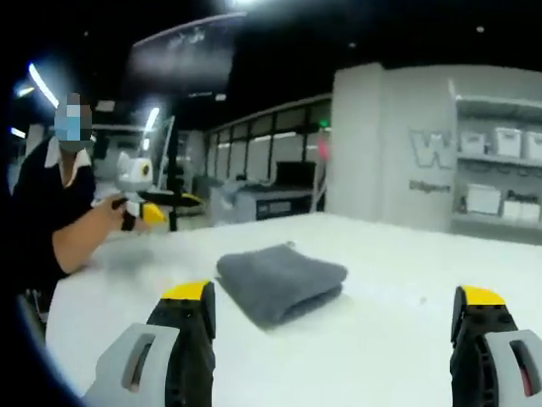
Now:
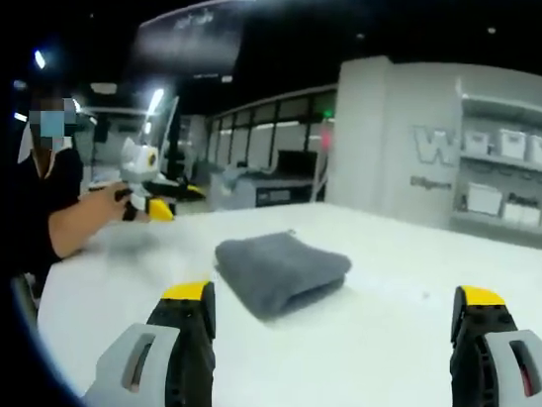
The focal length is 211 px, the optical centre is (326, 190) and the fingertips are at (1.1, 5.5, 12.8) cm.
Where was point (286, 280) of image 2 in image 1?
[285, 291]
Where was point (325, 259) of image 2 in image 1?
[323, 269]
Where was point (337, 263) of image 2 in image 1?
[334, 273]
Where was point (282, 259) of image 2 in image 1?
[282, 271]
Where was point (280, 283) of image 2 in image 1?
[280, 294]
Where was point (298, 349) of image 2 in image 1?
[297, 354]
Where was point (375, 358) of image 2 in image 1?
[372, 362]
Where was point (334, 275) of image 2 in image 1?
[331, 284]
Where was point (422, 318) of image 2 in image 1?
[420, 322]
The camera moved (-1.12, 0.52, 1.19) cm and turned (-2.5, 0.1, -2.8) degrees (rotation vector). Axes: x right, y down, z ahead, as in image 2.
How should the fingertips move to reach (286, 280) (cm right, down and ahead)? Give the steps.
Same point in image 1: (285, 291)
Lens distortion: too large to triangulate
Estimated depth ≈ 26.0 cm
Right of the camera ≈ -5.4 cm
Down from the camera ≈ 12.1 cm
From the fingertips = (right, down, depth) - fingertips = (-5.4, 12.1, 26.0) - (1.1, 5.5, 12.8) = (-6.5, 6.6, 13.2) cm
Would closing now pinch that exact spot? no
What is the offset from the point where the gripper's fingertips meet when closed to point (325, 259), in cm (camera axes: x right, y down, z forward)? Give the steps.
Same point in image 1: (323, 269)
Lens distortion: small
With the camera's turn undone = (323, 269) rotated by (2.5, -0.1, 2.8) degrees = (319, 258)
Disparity in x = 319 - 325 = -6 px, too small to triangulate
Estimated depth ≈ 33.0 cm
Right of the camera ≈ -0.1 cm
Down from the camera ≈ 11.3 cm
From the fingertips = (right, down, depth) - fingertips = (-0.1, 11.3, 33.0) - (1.1, 5.5, 12.8) = (-1.2, 5.8, 20.2) cm
Would closing now pinch that exact spot? no
